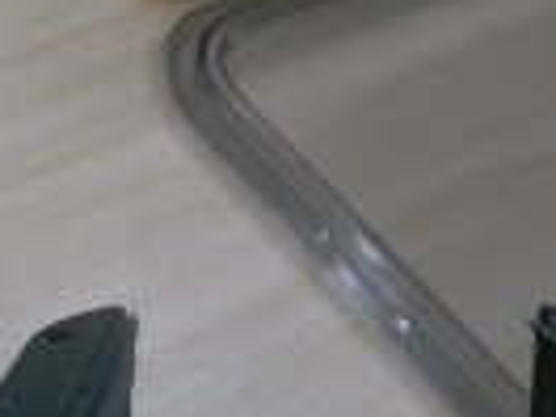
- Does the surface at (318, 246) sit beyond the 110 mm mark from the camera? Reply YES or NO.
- YES.
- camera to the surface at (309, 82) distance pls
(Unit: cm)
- 22.8 cm.
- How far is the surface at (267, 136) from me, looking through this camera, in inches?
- 8.3 in.
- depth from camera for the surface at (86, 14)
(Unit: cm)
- 21.8 cm.
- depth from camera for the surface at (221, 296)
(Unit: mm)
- 178 mm.
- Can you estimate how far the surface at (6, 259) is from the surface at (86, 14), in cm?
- 7.4 cm.
